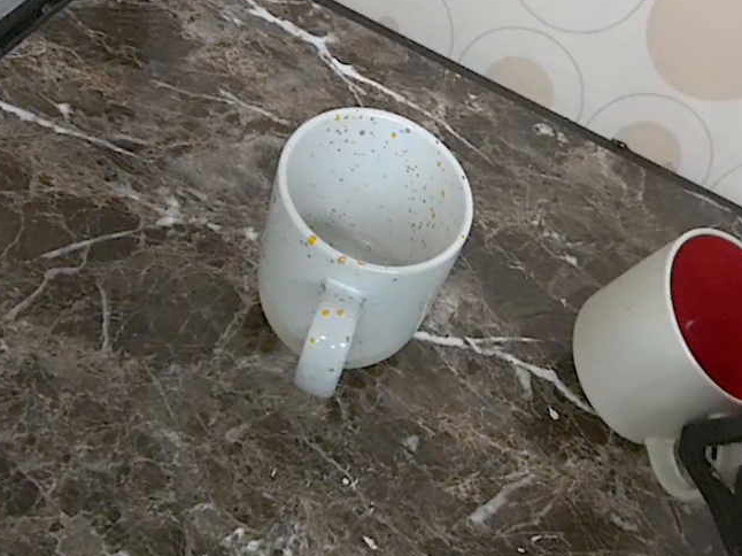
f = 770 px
Discarding the one that sits higher in the picture, which of the handle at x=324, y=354 or the speckled white mug is kept?
Answer: The handle
If fog creeps into the image from the bottom edge, which of the speckled white mug or the handle is swallowed first?
Answer: The handle
